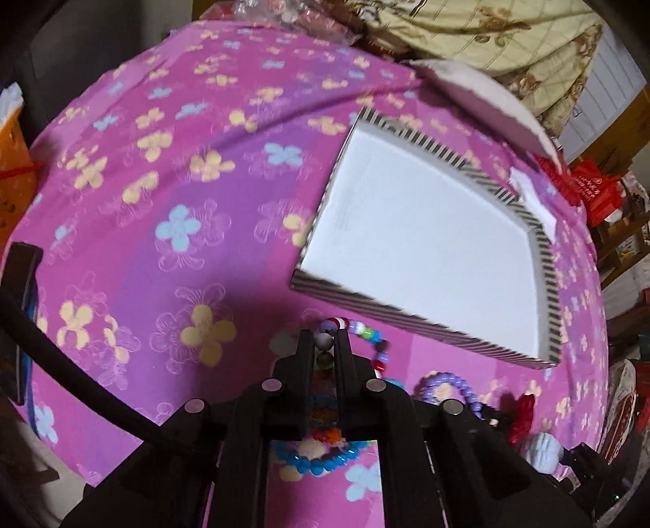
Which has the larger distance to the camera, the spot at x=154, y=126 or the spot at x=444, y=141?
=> The spot at x=444, y=141.
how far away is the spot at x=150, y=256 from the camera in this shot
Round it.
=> 16 centimeters.
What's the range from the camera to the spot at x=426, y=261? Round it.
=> 22 centimeters.
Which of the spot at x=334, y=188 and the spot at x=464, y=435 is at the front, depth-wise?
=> The spot at x=464, y=435.
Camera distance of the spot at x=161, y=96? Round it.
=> 23 centimeters.
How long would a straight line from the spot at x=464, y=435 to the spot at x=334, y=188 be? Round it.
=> 22 centimeters.
